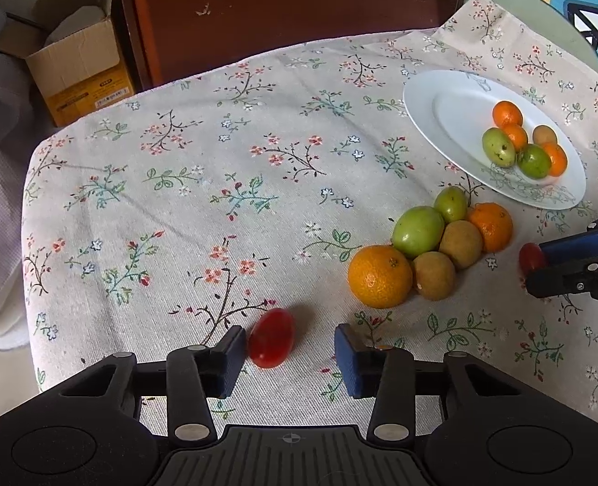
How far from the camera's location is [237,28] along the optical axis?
297 mm

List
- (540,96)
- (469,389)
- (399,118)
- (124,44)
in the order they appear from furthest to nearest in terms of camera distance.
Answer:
1. (124,44)
2. (540,96)
3. (399,118)
4. (469,389)

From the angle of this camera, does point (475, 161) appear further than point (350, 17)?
No

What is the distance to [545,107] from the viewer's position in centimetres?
33.8

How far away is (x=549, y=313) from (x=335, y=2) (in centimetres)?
37.0

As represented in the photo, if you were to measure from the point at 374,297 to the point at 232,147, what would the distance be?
15.8 centimetres

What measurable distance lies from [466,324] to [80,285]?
229 millimetres

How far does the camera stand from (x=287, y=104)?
0.280 m

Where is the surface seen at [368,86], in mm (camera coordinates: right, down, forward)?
(70, -156, 310)

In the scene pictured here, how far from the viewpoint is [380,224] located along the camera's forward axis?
21.4cm

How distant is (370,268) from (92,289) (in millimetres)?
160

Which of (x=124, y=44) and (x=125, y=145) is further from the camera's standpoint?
(x=124, y=44)

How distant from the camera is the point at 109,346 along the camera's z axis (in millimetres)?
156

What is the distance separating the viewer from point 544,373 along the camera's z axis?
0.154m

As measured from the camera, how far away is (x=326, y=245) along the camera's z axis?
0.668 feet

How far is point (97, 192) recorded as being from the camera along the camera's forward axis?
21.9cm

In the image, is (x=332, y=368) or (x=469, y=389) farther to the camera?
(x=332, y=368)

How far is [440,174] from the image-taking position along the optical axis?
0.245m

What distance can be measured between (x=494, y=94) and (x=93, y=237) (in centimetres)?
41.6

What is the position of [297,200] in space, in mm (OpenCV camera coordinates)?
(-1, -28, 222)

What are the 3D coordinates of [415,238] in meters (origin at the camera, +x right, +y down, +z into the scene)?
(0.066, -0.003, 0.186)

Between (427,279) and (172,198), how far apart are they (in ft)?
0.555

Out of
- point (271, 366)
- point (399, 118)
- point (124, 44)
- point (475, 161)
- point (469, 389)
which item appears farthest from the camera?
point (124, 44)
